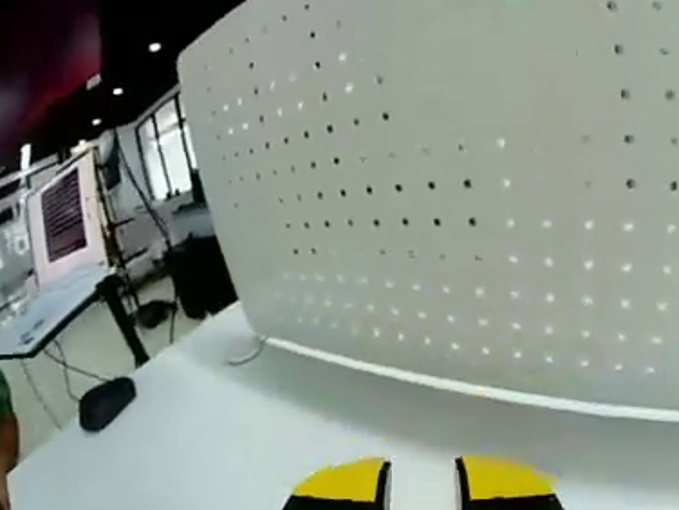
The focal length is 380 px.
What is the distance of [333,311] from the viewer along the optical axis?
366mm

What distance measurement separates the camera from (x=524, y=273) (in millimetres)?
227

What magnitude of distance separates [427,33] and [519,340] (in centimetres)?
22.0

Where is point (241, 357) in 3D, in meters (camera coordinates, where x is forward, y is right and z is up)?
(0.459, -0.127, -0.124)

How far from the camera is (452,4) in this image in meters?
0.187

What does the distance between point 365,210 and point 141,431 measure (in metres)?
0.343

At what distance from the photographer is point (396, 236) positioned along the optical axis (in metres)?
0.281

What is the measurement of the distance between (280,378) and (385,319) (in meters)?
0.148

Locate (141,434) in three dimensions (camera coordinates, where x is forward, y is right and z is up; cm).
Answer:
(35.3, -23.2, -18.9)

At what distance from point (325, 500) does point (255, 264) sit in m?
0.360

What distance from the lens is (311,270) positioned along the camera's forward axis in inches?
14.22

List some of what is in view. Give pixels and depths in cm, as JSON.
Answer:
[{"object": "white pegboard", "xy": [598, 179], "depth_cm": 17.4}]

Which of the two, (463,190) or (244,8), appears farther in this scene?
(244,8)

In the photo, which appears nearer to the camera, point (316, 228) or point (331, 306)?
point (316, 228)

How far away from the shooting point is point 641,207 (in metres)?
0.161

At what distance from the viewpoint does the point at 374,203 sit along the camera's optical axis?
0.928 ft

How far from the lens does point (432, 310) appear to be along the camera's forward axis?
28.8cm

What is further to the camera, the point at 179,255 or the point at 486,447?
the point at 179,255
